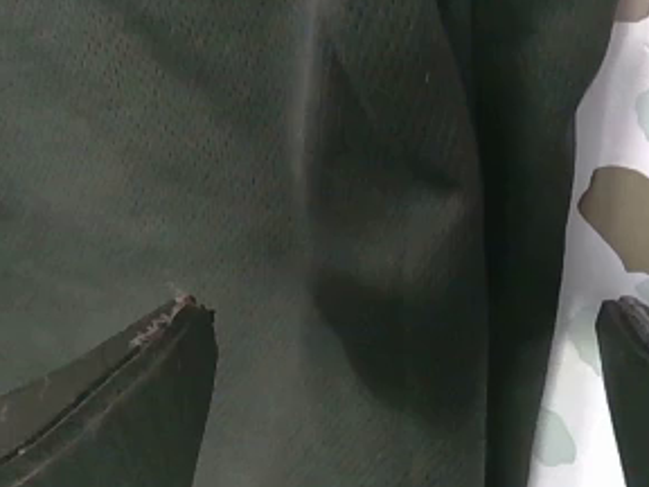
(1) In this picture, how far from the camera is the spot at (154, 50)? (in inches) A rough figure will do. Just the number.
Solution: 7
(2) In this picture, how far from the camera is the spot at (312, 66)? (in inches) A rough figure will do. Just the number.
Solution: 6
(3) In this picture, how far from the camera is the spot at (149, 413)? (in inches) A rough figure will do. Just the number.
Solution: 5
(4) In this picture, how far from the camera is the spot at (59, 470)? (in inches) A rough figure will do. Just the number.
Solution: 4
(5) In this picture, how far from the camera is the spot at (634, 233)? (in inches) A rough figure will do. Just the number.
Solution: 5
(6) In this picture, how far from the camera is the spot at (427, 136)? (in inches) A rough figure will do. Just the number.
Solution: 5
